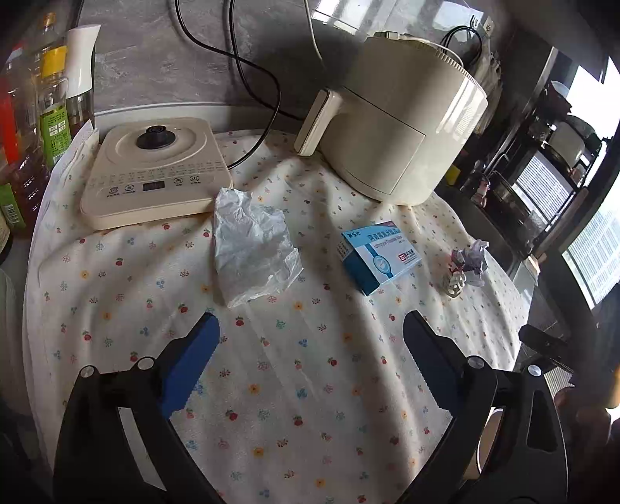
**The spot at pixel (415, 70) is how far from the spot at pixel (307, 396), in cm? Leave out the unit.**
36.5

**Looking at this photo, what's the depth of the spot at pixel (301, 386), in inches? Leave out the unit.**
6.1

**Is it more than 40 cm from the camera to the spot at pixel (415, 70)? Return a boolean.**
False

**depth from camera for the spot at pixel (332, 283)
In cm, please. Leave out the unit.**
22.8

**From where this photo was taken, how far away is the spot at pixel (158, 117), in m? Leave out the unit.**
0.287

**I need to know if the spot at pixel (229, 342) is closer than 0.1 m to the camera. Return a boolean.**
False

